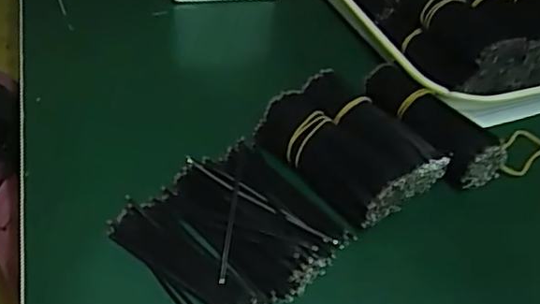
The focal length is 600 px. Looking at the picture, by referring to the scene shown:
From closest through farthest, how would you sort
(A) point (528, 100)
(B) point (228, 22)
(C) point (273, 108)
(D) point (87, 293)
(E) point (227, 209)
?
(D) point (87, 293) < (E) point (227, 209) < (C) point (273, 108) < (A) point (528, 100) < (B) point (228, 22)

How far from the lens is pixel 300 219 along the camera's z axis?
356mm

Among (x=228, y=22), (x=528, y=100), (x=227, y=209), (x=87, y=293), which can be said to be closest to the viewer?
(x=87, y=293)

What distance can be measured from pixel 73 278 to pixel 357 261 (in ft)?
0.520

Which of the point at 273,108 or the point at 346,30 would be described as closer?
the point at 273,108

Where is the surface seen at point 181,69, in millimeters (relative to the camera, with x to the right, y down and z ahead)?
(-95, -88, 643)

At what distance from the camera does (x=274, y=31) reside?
574mm

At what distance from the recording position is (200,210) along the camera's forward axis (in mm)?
348

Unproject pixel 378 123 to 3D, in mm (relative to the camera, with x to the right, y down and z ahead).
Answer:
(70, -18, 396)

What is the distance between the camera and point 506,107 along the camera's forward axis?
1.455 ft

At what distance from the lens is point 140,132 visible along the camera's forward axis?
73.7cm

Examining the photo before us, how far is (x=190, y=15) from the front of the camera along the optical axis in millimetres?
548

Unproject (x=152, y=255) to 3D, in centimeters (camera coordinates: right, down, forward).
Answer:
(-6.5, 5.8, 32.8)

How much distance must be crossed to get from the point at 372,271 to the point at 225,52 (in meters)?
0.322

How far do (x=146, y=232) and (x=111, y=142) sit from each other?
0.443 m

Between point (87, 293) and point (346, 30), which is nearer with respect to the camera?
point (87, 293)

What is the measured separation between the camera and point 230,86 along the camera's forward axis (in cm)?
64.7

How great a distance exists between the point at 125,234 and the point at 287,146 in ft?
0.383

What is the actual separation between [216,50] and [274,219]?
295mm

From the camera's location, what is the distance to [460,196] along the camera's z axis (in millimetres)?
411

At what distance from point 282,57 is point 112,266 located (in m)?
0.335

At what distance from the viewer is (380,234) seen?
0.358 metres

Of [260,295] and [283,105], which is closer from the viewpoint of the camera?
[260,295]
